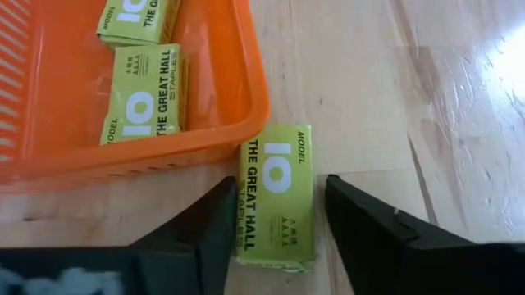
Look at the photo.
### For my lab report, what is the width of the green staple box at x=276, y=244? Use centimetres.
about 2.7 cm

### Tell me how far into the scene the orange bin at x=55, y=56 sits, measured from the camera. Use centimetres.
about 13.1 cm

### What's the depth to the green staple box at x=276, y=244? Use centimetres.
about 9.3 cm

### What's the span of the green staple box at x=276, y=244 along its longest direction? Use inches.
about 2.1 in

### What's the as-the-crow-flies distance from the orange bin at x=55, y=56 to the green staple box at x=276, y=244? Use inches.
about 5.5 in

